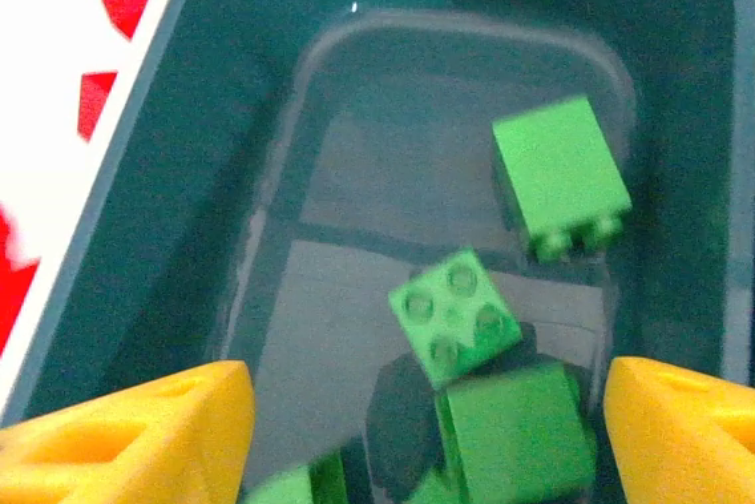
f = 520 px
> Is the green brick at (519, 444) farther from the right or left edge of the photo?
Left
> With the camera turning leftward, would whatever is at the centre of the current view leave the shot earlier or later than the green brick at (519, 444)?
Later
